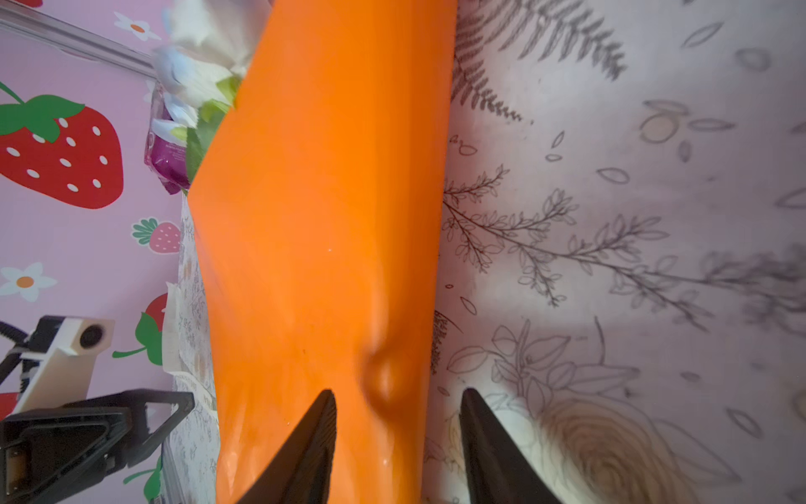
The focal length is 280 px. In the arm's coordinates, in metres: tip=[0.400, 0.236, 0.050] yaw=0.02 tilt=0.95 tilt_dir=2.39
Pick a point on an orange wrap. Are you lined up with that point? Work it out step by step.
Orange wrap: at (317, 190)
Spot straight below the gripper: (451, 382)
Error right in the picture ≈ -0.035 m
Error up in the picture ≈ 0.076 m
Picture right, in the arm's axes = (cos(yaw), sin(yaw)) = (cos(0.02), sin(0.02)) = (1.000, 0.020)
Picture up, in the arm's axes = (-sin(yaw), cos(yaw)) = (-0.020, 1.000)
Move = error right × picture right + error up × picture up = -0.035 × (1.000, 0.020) + 0.076 × (-0.020, 1.000) = (-0.037, 0.075) m
New position = tip + move = (0.400, 0.236) + (-0.037, 0.075) = (0.363, 0.311) m
Length of the move = √((-0.037)² + 0.075²) = 0.084 m
Lined up (within 0.02 m)? 0.084 ≥ 0.02, so no
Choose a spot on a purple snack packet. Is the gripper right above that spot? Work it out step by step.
Purple snack packet: at (163, 160)
Spot straight below the gripper: (451, 382)
Error right in the picture ≈ -0.399 m
Error up in the picture ≈ 0.195 m
Picture right, in the arm's axes = (cos(yaw), sin(yaw)) = (cos(0.02), sin(0.02)) = (1.000, 0.020)
Picture up, in the arm's axes = (-sin(yaw), cos(yaw)) = (-0.020, 1.000)
Move = error right × picture right + error up × picture up = -0.399 × (1.000, 0.020) + 0.195 × (-0.020, 1.000) = (-0.403, 0.187) m
New position = tip + move = (0.400, 0.236) + (-0.403, 0.187) = (-0.003, 0.423) m
Length of the move = √((-0.403)² + 0.187²) = 0.444 m
Lined up (within 0.02 m)? 0.444 ≥ 0.02, so no
